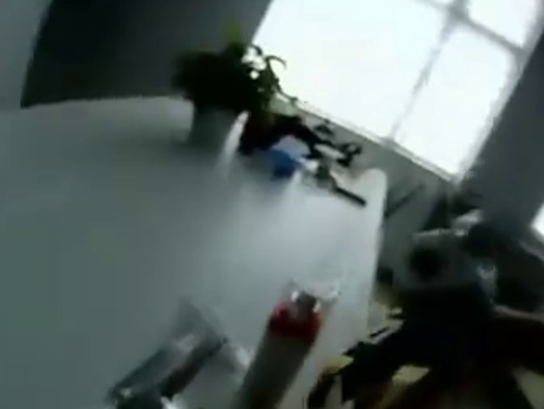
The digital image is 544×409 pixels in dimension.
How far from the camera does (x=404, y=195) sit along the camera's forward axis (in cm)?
226.7

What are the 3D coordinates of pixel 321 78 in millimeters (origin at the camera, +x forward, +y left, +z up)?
(2362, -317, 881)

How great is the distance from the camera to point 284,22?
2331 millimetres

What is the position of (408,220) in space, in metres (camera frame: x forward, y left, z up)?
(2.297, -0.909, -0.085)

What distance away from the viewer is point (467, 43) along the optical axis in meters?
2.030

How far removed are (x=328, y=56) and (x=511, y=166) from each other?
1.450 m

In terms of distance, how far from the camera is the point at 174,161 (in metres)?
0.877

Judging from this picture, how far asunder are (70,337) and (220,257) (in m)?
0.275

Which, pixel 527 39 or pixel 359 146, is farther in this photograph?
pixel 527 39

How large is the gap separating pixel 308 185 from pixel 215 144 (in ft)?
1.042

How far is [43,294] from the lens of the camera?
342mm

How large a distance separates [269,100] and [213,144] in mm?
220

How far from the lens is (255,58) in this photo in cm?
113.6

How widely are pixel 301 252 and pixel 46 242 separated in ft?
1.437

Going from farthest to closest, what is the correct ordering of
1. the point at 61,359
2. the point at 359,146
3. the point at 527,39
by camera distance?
the point at 527,39, the point at 359,146, the point at 61,359

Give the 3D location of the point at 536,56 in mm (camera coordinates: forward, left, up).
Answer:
(1862, -1746, 1177)

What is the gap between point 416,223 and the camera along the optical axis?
7.479 ft

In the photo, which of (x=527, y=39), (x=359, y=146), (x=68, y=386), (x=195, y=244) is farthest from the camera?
(x=527, y=39)

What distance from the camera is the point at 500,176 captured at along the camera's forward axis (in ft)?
6.943

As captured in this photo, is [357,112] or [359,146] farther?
[357,112]

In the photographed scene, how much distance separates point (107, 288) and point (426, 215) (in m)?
2.223

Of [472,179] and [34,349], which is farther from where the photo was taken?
[472,179]

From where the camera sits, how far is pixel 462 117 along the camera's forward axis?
7.084 ft
